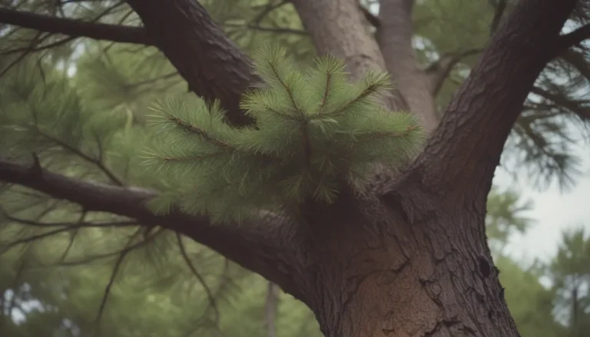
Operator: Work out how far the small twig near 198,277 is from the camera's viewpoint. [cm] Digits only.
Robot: 193.6
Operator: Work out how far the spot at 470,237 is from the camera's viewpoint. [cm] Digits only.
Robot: 152.4
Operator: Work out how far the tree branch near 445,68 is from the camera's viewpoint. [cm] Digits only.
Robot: 198.7
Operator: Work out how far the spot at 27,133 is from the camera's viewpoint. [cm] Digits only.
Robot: 172.5
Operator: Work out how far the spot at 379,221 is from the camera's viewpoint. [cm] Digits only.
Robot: 151.2
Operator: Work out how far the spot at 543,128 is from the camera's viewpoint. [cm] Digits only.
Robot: 203.1
